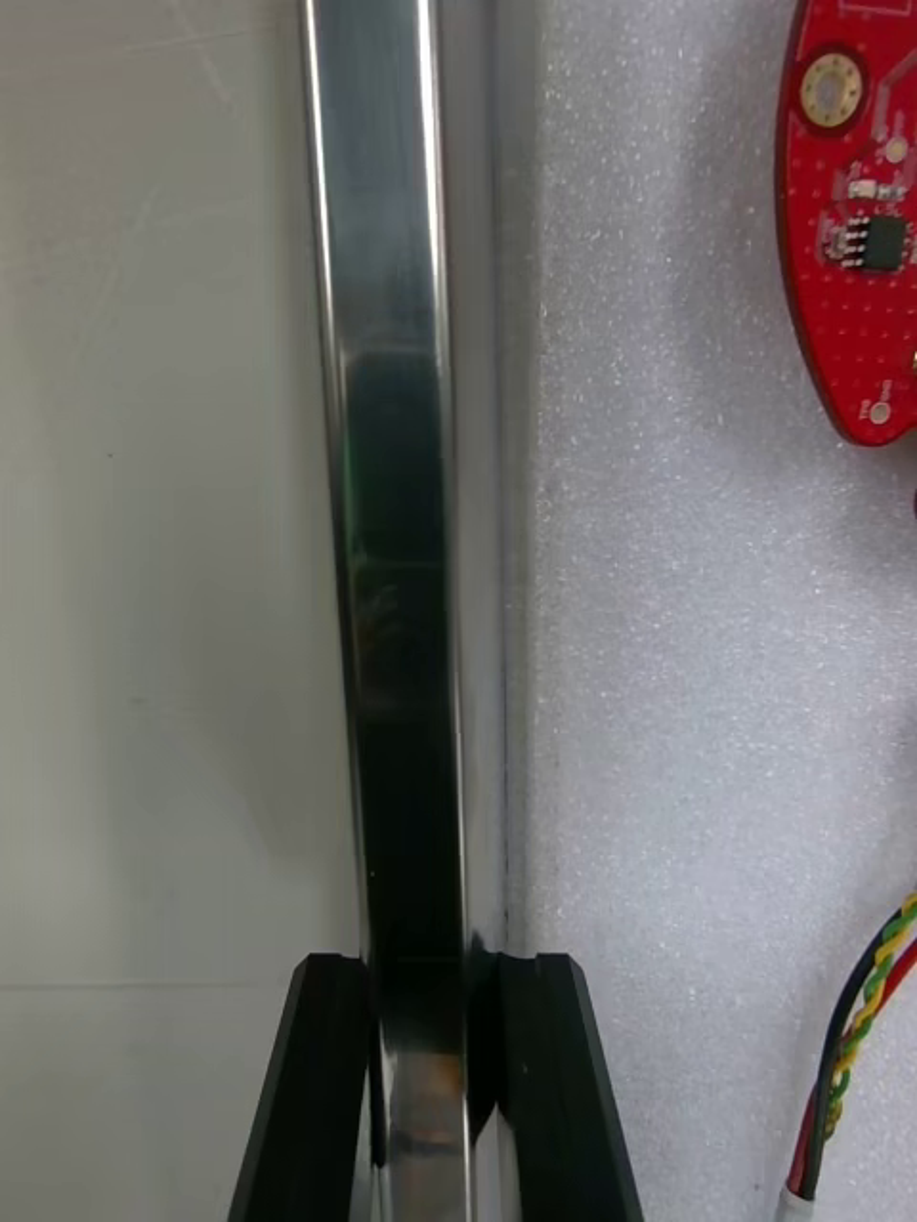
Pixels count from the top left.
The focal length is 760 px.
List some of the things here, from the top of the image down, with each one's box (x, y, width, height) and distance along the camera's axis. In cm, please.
1. white foam sheet: [501, 0, 416, 1222], 9.7 cm
2. multicolored wire bundle: [787, 892, 130, 309], 11.2 cm

